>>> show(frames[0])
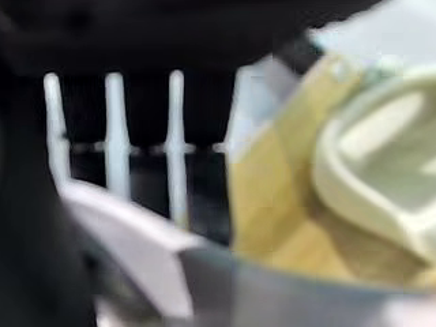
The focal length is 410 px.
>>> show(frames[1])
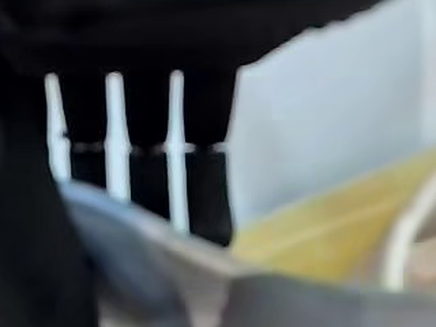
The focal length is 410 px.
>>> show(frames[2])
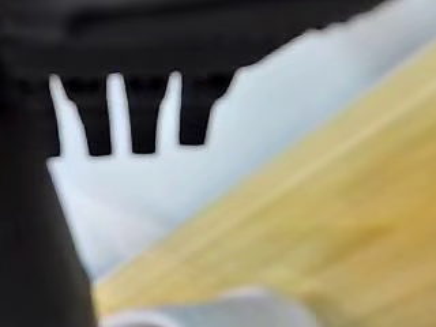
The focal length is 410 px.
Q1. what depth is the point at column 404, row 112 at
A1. 0.266 meters

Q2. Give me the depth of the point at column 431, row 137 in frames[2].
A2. 0.258 meters

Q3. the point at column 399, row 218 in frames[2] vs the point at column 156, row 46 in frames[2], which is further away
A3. The point at column 399, row 218 in frames[2]

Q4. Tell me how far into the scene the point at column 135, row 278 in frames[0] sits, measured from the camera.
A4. 0.099 meters

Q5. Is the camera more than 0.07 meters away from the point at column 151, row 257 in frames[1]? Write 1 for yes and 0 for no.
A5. 1

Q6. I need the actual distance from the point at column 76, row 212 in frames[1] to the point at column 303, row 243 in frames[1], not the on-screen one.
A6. 0.207 meters

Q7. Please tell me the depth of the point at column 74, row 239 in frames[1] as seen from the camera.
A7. 0.071 meters

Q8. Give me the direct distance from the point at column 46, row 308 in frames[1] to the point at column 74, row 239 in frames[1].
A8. 0.012 meters

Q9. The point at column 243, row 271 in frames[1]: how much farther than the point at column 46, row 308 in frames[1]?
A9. 0.024 meters

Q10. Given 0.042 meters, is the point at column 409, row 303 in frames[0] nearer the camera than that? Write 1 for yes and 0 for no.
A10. 0

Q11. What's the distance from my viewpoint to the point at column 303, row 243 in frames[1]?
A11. 0.277 meters

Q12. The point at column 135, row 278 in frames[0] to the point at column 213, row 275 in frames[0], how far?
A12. 0.021 meters

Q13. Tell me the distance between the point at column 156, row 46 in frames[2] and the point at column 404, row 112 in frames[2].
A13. 0.238 meters

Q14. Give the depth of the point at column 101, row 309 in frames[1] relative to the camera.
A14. 0.101 meters

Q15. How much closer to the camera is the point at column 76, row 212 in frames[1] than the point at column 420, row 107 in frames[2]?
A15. 0.174 meters

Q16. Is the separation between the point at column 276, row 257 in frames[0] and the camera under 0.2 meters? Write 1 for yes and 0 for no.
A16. 0

